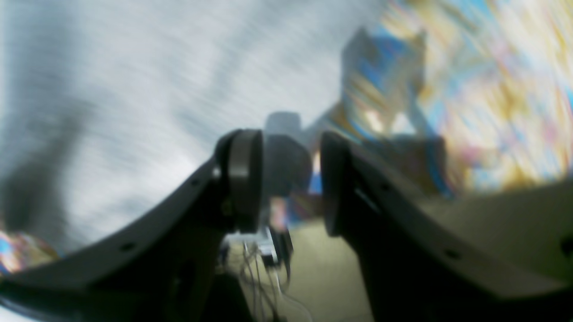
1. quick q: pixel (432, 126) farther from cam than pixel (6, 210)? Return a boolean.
false
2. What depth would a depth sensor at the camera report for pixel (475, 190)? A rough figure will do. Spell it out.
one hundred thirty-eight millimetres
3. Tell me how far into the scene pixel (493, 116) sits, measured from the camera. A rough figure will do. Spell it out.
one hundred thirty-two millimetres
